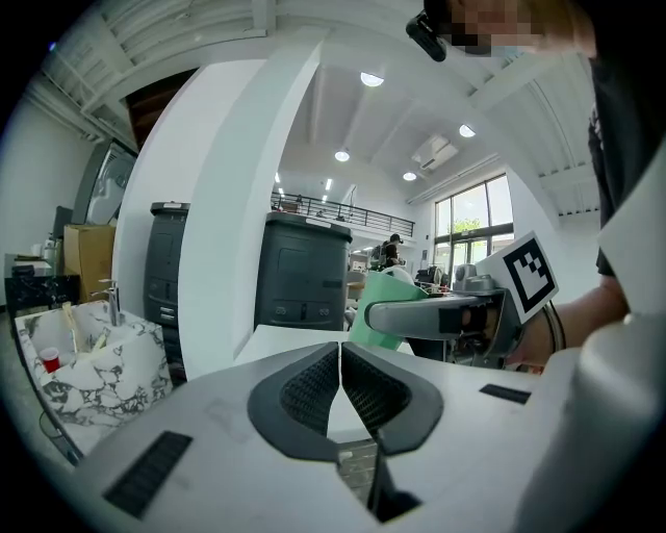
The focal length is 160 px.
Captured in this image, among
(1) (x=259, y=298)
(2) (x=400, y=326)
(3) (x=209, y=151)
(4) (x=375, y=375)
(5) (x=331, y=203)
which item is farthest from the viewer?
(5) (x=331, y=203)

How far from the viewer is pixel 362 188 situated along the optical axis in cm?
621.9

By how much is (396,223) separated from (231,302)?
7.439 meters

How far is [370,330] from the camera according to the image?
5.31 inches

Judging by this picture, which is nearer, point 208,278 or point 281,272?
point 208,278

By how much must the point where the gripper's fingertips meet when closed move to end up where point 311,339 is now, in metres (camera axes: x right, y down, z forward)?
(-0.103, 0.238, 0.470)

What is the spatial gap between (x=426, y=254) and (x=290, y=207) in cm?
616.9

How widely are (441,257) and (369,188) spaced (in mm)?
4219

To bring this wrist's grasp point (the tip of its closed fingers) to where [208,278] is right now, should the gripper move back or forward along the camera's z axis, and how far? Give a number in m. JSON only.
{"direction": "forward", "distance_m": 0.296}

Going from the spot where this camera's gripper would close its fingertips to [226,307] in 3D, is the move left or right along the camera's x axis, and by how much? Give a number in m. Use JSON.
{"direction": "left", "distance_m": 0.342}

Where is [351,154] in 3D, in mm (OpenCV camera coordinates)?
(621, -4519, 5588)

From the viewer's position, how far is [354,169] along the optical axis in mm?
5896

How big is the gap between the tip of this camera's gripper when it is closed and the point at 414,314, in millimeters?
55

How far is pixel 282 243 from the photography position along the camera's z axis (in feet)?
2.426

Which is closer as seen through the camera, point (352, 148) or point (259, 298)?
point (259, 298)

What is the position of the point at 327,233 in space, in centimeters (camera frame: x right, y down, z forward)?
(-4.6, -17.2, 82.6)

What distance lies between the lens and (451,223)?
542.1 cm

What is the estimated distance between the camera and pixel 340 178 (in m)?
5.930

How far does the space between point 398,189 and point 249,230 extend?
7547mm

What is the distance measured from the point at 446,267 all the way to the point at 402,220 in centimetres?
286.0

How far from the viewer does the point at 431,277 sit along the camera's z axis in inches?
208.13

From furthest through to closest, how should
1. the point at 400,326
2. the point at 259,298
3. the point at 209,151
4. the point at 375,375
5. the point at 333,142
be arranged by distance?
the point at 333,142, the point at 259,298, the point at 209,151, the point at 400,326, the point at 375,375

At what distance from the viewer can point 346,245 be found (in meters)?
0.909

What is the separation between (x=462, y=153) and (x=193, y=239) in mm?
6770

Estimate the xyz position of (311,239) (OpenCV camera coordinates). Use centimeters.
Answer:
(-12.4, -13.4, 79.6)

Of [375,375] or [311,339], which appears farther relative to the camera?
[311,339]

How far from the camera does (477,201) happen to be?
13.774 ft
